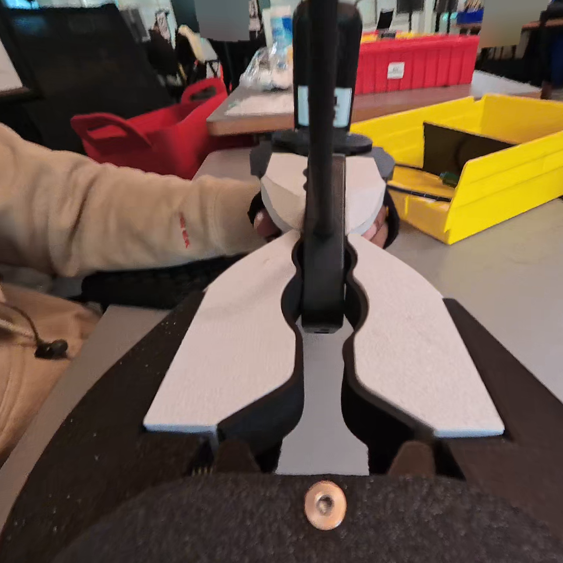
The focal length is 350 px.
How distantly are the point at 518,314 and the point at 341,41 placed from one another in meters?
0.261

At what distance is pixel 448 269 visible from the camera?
35.0 cm

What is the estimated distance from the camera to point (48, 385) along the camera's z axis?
12.52 inches

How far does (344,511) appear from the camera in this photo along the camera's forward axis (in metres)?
0.051

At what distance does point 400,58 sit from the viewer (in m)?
0.799

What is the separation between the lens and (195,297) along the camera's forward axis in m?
0.098

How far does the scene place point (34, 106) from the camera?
0.904 m

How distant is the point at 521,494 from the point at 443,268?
334 millimetres

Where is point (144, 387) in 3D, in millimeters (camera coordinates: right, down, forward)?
(-26, 20, 75)

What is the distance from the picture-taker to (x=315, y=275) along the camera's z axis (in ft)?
0.353

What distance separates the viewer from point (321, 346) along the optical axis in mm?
300

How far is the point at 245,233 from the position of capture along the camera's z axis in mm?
346

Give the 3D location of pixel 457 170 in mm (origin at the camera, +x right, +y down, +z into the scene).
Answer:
(267, -170, 487)

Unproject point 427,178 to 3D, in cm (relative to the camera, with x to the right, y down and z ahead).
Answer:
(23.6, -16.6, 52.5)

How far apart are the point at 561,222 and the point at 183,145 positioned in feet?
2.395
